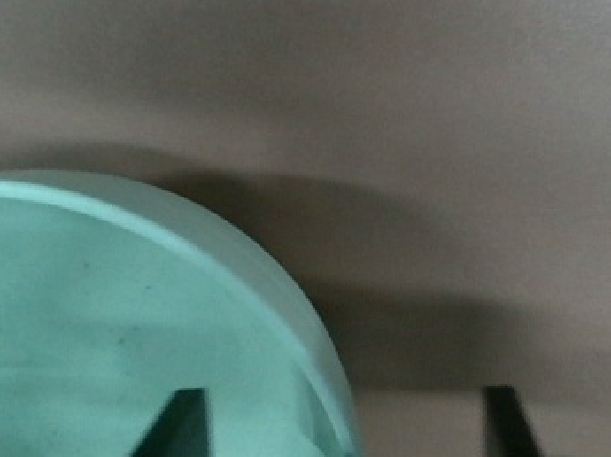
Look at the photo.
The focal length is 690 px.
The separation between the fingertips and the green bowl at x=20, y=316 measures 9.1 centimeters.
